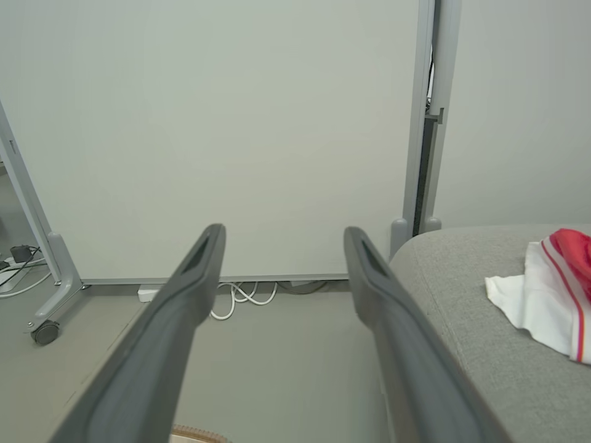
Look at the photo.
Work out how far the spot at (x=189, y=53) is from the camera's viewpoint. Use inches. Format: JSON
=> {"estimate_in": 24.2}
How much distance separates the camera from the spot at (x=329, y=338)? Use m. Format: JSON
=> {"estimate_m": 0.738}
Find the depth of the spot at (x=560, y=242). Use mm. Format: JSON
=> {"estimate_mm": 305}
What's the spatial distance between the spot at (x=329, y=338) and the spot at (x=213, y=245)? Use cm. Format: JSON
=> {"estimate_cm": 71.1}
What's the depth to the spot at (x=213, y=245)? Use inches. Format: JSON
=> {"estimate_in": 3.7}
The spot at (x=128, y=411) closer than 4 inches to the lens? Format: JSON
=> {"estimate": true}
